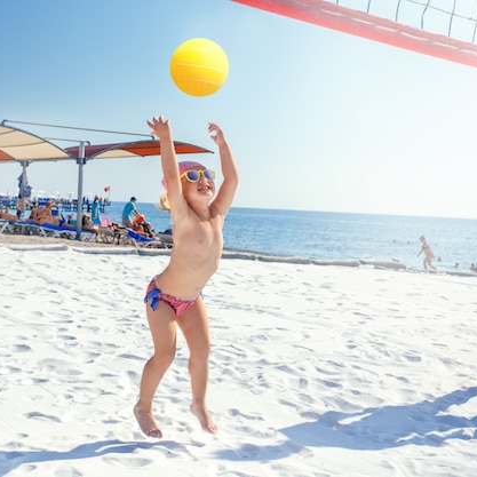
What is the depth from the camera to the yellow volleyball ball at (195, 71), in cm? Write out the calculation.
Edges: (169, 67), (229, 67)
Real span parallel to the image plane ≈ 29.4 cm
Span in pixels = 229 - 169 = 60 px
Focal length ≈ 590 px
Distance from the camera = focal length × real span / span in pixels = 590 × 29.4 / 60 = 289.1 cm
